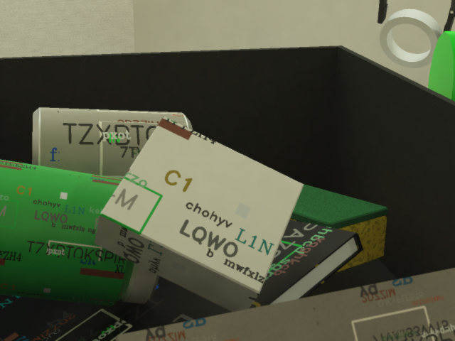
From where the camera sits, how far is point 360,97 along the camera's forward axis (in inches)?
23.50

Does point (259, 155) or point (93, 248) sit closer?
point (93, 248)

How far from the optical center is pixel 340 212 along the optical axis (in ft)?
1.56

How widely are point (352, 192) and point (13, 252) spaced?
15.13 inches

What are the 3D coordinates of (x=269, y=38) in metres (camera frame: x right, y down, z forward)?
(0.216, -0.684, 3.365)

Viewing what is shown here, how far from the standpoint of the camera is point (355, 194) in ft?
2.05

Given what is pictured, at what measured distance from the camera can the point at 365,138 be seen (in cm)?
59.3

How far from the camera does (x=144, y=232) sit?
0.30 meters

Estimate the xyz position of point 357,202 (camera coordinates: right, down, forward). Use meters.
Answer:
(0.100, 0.025, 0.502)

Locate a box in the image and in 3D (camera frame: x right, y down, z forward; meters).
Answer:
[199, 215], at (-0.014, 0.022, 0.318)

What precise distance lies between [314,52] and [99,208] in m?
0.36

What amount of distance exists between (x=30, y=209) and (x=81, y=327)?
89mm

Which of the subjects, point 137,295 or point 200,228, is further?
point 137,295

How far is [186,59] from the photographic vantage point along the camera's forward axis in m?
0.60

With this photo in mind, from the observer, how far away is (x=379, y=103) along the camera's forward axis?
56.1 cm

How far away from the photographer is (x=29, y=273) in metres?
0.33

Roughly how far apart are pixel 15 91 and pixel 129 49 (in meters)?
1.61

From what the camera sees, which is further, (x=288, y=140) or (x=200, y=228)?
(x=288, y=140)
